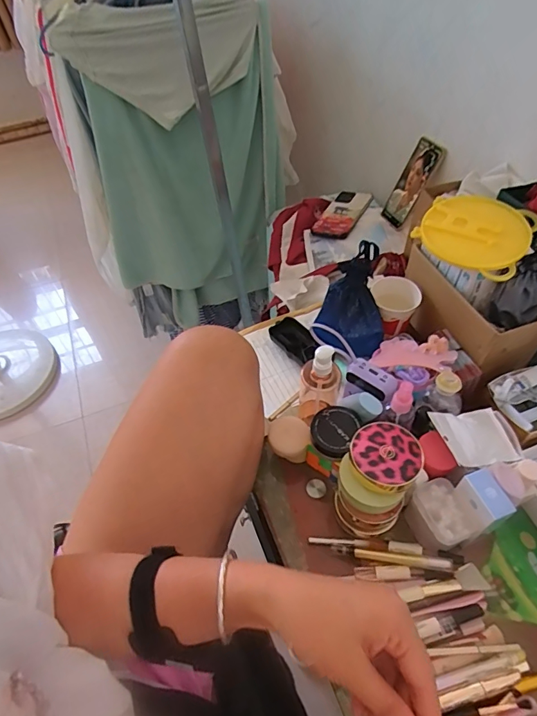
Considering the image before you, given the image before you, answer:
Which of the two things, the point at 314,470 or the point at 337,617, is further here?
the point at 314,470

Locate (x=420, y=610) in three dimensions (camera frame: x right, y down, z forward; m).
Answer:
(0.156, 0.260, 0.436)

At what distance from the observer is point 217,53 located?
0.837m

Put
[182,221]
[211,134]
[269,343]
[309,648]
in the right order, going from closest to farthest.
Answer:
[309,648]
[269,343]
[211,134]
[182,221]

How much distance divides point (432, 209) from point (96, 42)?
0.643 m

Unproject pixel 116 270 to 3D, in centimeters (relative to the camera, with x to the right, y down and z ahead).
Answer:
(-42.3, -24.0, 120.2)

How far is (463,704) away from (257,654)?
1.292 ft

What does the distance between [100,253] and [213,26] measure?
0.577 metres

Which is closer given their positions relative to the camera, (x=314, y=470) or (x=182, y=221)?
(x=314, y=470)

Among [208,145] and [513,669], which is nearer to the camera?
[513,669]

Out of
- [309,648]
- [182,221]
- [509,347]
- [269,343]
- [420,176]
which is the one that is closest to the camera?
[309,648]

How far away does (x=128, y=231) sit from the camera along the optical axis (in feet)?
3.673

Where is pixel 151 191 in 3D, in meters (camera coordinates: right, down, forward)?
(-0.278, -0.393, 1.039)

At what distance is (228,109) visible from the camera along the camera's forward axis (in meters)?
0.925

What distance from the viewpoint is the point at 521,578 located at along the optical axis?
0.481 meters

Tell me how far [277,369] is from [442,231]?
11.59 inches

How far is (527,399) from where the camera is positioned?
539 millimetres

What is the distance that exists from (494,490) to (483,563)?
124mm

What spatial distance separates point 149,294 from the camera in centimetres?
122.4

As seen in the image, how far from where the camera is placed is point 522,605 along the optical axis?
0.465m

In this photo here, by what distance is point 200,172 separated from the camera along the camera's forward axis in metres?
1.004

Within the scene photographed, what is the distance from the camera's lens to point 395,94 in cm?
92.2

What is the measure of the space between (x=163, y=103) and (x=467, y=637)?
3.150ft
